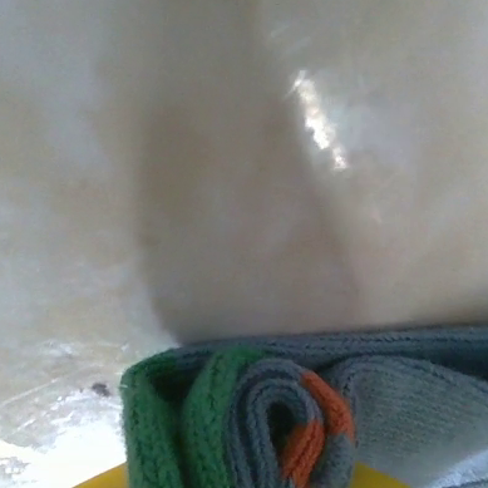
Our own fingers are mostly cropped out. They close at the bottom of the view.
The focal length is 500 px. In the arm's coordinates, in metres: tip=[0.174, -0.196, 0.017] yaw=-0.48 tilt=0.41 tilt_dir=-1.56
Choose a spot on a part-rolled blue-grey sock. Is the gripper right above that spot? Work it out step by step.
Part-rolled blue-grey sock: pixel (479, 415)
Where the gripper would land: (236, 429)
Gap right in the image ≈ 0.044 m
Gap up in the image ≈ 0.009 m
Image right, in the arm's axes = (cos(yaw), sin(yaw)) = (cos(-0.48), sin(-0.48)) = (0.887, -0.462)
Image up, in the arm's axes = (-sin(yaw), cos(yaw)) = (0.462, 0.887)
Move = gap right × image right + gap up × image up = 0.044 × (0.887, -0.462) + 0.009 × (0.462, 0.887) = (0.043, -0.012) m
Goal = tip + move = (0.174, -0.196) + (0.043, -0.012) = (0.217, -0.208) m
Distance to move = √(0.043² + (-0.012)²) = 0.045 m
Lined up (within 0.02 m)? 0.045 ≥ 0.02, so no
